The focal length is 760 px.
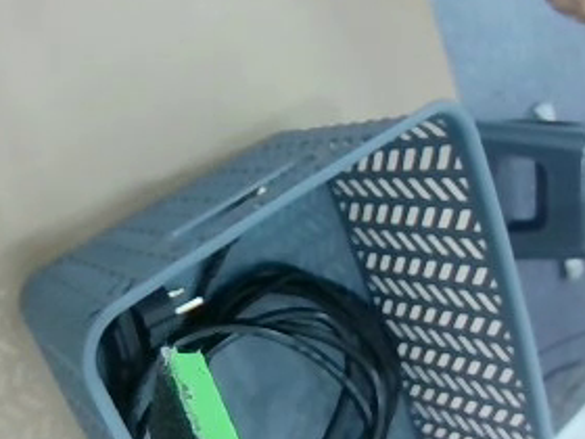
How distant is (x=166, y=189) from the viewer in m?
0.374

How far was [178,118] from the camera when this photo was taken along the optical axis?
37.5cm

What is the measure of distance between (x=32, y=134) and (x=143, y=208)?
0.067 m

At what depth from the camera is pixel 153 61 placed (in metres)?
0.372

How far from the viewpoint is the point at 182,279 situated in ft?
1.285

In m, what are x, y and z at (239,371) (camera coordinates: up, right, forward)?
(-0.084, -0.028, 0.414)

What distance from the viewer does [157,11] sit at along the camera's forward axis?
0.371 m

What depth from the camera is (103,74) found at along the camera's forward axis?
36.8 centimetres

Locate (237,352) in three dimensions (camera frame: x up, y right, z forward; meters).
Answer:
(-0.073, -0.029, 0.412)

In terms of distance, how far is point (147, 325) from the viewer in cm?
37.7

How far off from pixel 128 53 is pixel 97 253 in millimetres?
104

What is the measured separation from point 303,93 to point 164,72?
7.2 centimetres

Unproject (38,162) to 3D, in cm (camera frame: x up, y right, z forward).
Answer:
(2.8, -12.6, 36.4)

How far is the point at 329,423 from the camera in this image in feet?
1.476

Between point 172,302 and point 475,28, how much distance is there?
4.913ft

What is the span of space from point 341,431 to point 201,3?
10.34 inches

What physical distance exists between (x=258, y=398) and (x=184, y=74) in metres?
0.184

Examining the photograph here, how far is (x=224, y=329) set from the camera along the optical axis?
0.396 m
